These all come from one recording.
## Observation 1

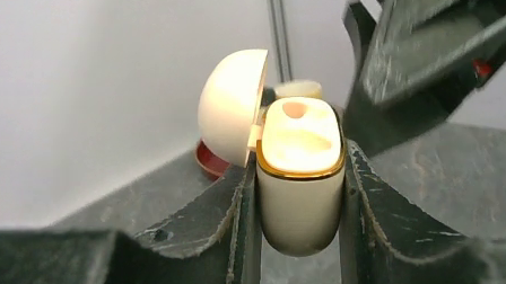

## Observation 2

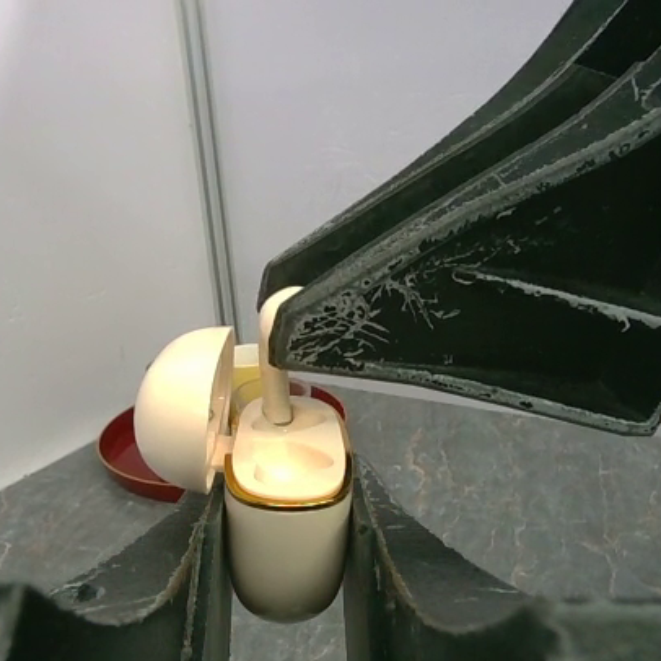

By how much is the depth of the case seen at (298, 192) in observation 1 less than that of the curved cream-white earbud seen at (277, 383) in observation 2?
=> 0.020 m.
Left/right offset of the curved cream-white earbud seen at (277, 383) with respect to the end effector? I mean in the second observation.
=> 0.003 m left.
